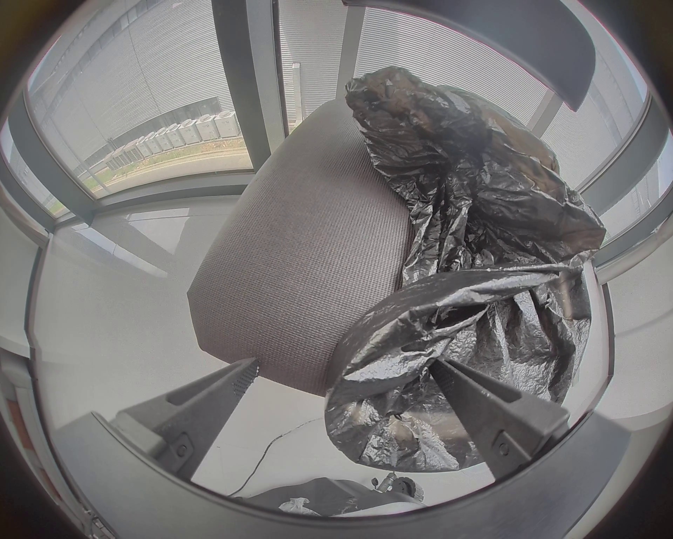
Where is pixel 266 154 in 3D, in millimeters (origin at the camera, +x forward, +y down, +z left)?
(396, -293, 177)

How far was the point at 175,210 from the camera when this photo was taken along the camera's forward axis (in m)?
0.633

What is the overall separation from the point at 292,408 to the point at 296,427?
62 mm

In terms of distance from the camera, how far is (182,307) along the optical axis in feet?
1.618

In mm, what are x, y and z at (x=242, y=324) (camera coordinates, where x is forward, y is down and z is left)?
(101, 33, 58)

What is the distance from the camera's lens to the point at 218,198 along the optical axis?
656 millimetres

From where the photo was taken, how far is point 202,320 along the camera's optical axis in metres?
0.104

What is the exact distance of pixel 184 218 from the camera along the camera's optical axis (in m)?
0.614

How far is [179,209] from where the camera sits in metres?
0.628

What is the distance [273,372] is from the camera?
103 millimetres

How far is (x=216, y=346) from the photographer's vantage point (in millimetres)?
105

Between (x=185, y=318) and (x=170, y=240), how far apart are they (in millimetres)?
347

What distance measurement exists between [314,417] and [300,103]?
3.120ft

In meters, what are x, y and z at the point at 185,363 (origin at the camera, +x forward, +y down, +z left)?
(0.434, 0.298, 0.481)

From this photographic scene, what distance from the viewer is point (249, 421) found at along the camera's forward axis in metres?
0.403
